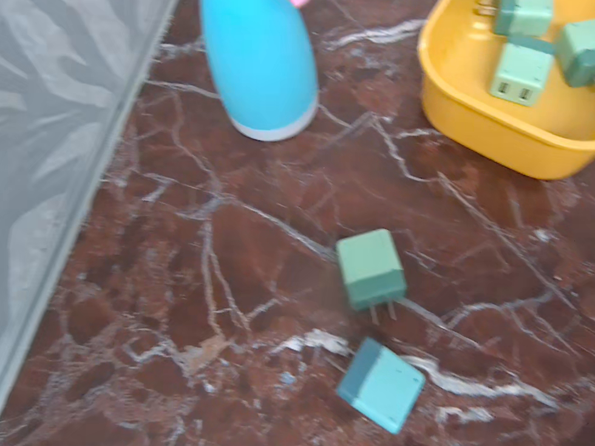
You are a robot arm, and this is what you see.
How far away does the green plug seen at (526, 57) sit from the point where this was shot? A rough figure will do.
34 cm.
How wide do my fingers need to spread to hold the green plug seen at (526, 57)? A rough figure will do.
4 cm.
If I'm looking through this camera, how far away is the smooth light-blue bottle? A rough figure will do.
28 cm.
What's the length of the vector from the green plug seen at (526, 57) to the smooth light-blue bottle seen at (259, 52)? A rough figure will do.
22 cm.
